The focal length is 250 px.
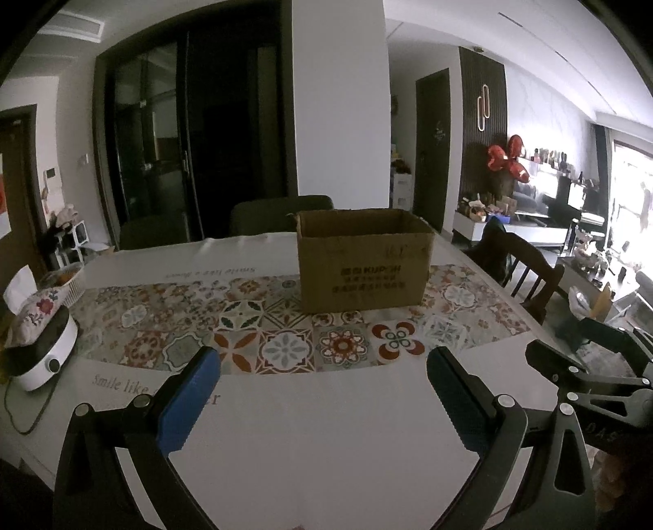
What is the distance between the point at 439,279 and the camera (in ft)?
1.770

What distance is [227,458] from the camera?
21.6 centimetres

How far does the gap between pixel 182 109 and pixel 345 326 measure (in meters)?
1.713

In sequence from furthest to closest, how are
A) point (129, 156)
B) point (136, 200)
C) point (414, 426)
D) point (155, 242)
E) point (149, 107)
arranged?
point (136, 200) > point (129, 156) > point (149, 107) > point (155, 242) > point (414, 426)

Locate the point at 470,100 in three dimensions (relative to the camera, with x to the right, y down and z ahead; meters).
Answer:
(1.501, -1.811, 1.757)

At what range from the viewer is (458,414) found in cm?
7.3

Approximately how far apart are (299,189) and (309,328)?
4.050 feet

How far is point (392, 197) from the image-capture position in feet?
11.608

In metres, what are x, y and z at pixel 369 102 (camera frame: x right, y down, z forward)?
(0.276, -1.060, 1.236)

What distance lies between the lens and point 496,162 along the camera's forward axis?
6.512 ft

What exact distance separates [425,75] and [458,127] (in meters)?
1.145

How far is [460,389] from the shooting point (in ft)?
0.244

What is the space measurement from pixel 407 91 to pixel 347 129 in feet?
8.894

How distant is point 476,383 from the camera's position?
2.87 inches

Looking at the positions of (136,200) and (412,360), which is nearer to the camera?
(412,360)

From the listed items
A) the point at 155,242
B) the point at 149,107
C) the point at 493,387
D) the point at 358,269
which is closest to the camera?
the point at 493,387

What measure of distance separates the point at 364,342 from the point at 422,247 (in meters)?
0.183

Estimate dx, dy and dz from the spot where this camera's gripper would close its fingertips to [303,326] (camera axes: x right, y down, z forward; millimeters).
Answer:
(-34, 49, 293)

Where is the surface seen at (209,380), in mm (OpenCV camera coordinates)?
(-48, 44, 92)

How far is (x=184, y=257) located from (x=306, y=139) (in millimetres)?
1036

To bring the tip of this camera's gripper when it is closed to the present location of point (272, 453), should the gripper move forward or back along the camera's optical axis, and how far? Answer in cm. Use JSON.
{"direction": "forward", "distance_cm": 9.8}

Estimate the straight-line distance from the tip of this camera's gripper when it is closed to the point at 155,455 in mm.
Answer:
99

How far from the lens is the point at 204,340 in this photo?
39.1 cm

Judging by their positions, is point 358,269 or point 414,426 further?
point 358,269

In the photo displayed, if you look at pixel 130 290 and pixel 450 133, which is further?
pixel 450 133

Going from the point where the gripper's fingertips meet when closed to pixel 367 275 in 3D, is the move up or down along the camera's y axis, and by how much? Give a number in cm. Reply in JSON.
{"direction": "up", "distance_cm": 3.7}

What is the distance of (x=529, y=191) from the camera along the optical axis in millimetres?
2218
